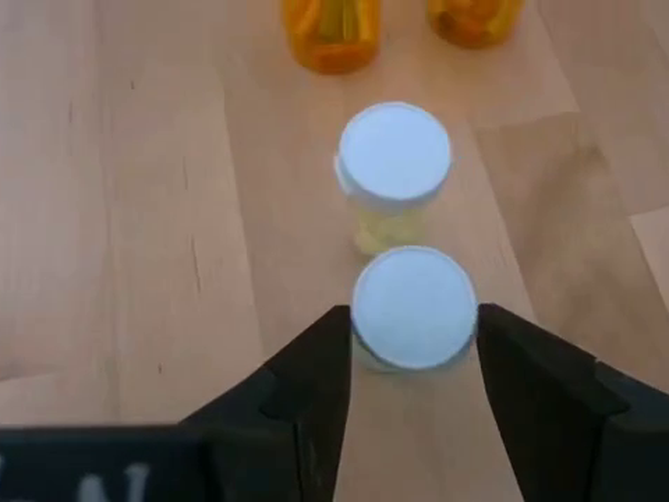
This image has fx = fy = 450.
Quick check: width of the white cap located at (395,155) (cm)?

approx. 2.5 centimeters

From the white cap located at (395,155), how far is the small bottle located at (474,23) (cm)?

approx. 10.8 centimeters

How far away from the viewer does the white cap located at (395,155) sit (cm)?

approx. 10.3 centimeters

